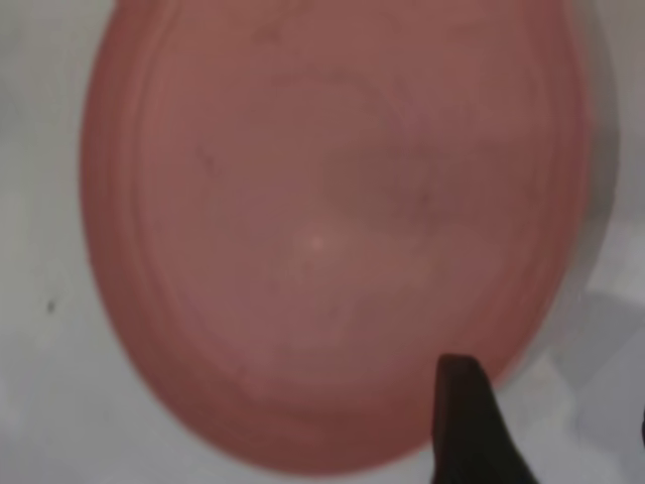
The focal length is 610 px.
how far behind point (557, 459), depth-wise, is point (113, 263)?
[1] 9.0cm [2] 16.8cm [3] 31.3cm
1
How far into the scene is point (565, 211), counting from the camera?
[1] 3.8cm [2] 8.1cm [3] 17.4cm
3
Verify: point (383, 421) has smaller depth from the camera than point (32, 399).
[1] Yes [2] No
1
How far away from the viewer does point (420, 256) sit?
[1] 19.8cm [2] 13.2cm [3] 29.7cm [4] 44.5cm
1
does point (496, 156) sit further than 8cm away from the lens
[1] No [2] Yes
2
